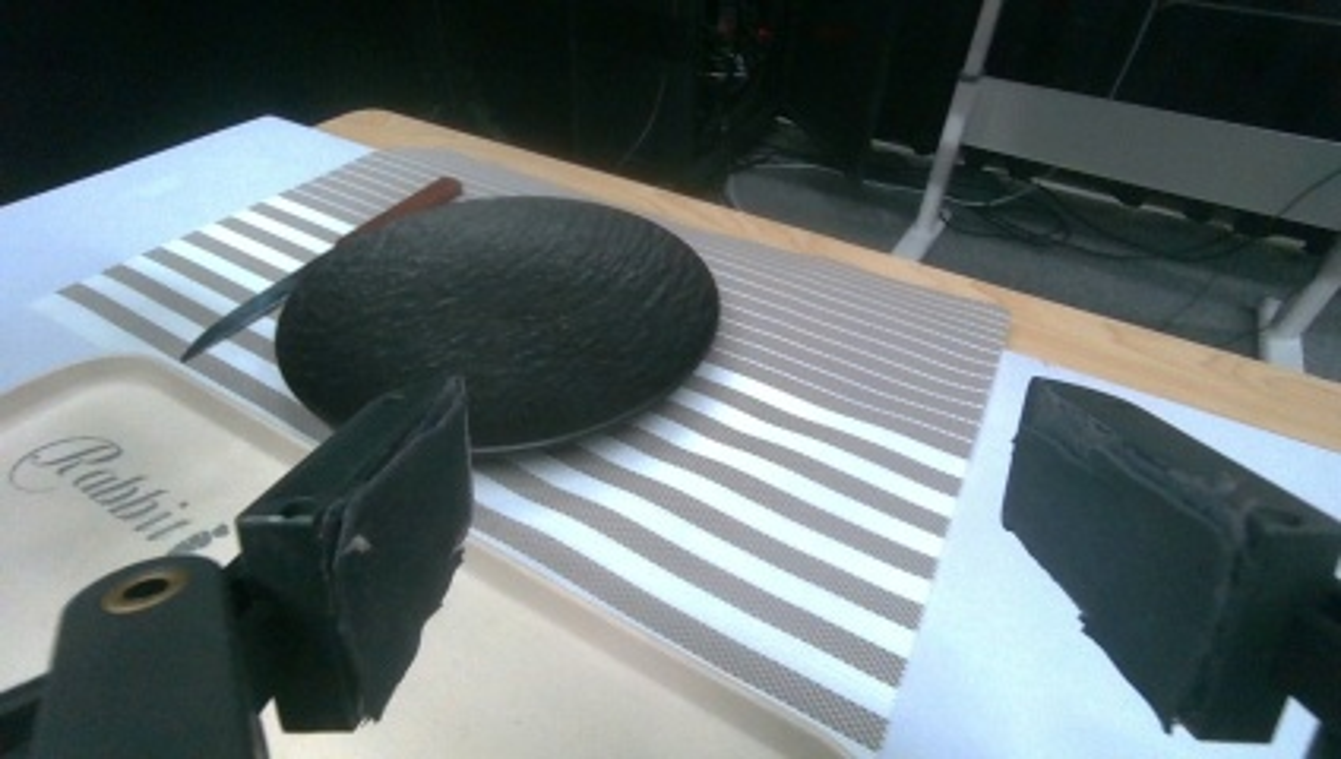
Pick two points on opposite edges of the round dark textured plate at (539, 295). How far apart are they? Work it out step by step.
True size ≈ 20.2 cm
Opposite edges: (279, 324), (716, 324)
Size in pixels = 716 − 279 = 437 px
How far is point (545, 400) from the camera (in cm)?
29.9
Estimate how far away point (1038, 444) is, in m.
0.09
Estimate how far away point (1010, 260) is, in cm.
164.4
